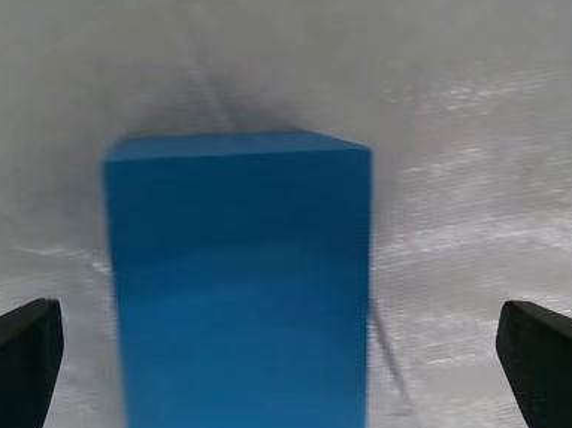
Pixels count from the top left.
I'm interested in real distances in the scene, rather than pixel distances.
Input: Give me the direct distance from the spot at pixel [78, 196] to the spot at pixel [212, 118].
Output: Approximately 1.2 inches.
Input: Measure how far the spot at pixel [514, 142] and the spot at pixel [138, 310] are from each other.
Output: Approximately 3.7 inches.
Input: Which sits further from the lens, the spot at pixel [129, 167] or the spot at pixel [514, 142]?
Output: The spot at pixel [514, 142].
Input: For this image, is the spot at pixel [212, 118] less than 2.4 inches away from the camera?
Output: Nope.
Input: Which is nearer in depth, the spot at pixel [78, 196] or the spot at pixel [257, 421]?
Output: The spot at pixel [257, 421].
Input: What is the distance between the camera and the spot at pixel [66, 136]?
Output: Approximately 4.5 inches.
